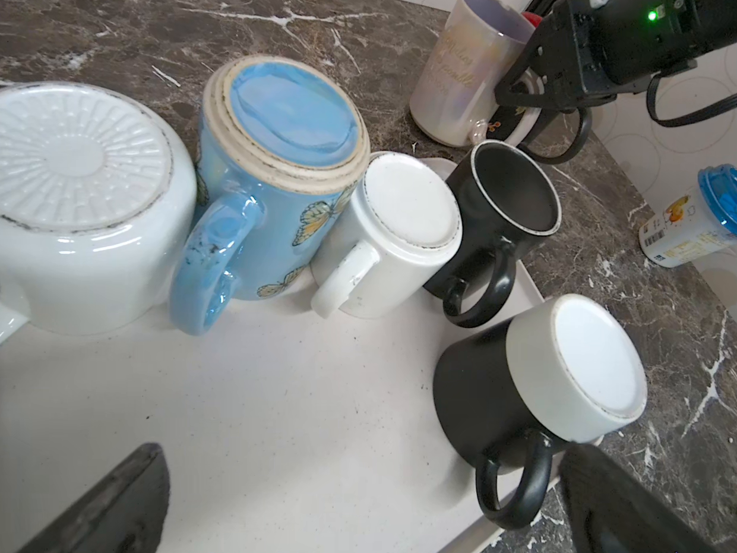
Prompt: Were the black mug @ 505,193 and the white mug @ 394,237 swapped, would the camera then see the white mug @ 394,237 to the right or left of the black mug @ 505,193?
A. left B. right
Response: B.

Prompt: Which direction would be a mistaken instruction for sliding from the white mug @ 394,237 over to the black mug @ 505,193 in this image, left or right?
A. left B. right
Response: A.

Prompt: In a depth map coloured red for near and blue for far, would the blue butterfly mug @ 283,136 be redder than the black mug @ 505,193?
A. no B. yes
Response: B.

